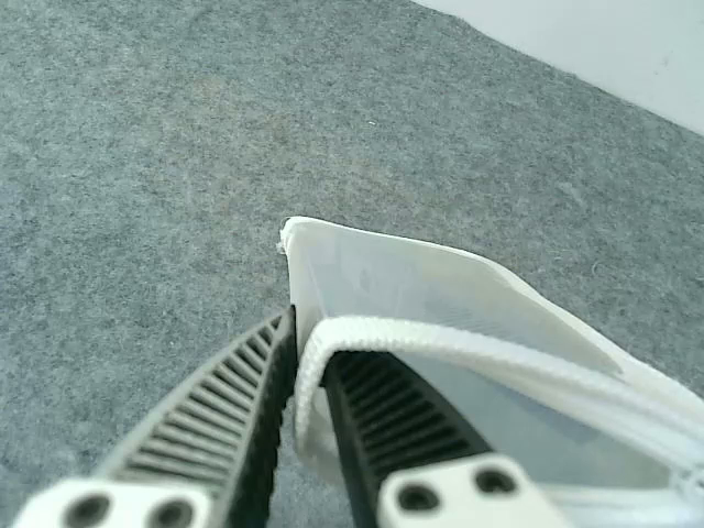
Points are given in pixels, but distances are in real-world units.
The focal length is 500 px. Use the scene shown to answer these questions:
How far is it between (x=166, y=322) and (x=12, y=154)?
0.146 meters

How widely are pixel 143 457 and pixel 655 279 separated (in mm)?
448

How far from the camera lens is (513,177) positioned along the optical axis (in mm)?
424

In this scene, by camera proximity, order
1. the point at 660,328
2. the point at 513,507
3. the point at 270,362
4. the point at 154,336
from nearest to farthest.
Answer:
1. the point at 513,507
2. the point at 270,362
3. the point at 154,336
4. the point at 660,328

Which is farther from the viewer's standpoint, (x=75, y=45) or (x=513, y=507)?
(x=75, y=45)

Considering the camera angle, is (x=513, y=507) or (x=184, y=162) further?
(x=184, y=162)

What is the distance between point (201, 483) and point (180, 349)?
0.200m

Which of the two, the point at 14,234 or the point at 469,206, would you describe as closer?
the point at 14,234

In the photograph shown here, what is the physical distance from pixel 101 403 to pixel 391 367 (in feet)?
0.656

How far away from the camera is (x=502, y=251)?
39.2 cm

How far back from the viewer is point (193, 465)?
0.085m

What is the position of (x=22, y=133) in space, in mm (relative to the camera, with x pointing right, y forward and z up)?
(-205, 309, 86)

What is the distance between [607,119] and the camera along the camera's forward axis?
0.485 metres

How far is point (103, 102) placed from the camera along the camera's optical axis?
12.98 inches

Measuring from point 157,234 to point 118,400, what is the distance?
9.7cm

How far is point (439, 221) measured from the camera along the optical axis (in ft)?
1.269

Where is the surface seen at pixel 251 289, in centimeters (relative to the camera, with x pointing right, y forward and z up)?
(-6.0, 29.3, -1.1)

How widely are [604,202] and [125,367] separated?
0.407m

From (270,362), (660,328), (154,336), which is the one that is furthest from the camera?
(660,328)

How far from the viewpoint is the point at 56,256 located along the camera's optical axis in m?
0.278

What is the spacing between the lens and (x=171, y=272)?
0.941 ft

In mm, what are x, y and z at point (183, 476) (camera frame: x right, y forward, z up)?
(-28, 83, -34)

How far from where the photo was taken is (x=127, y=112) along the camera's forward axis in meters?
0.330
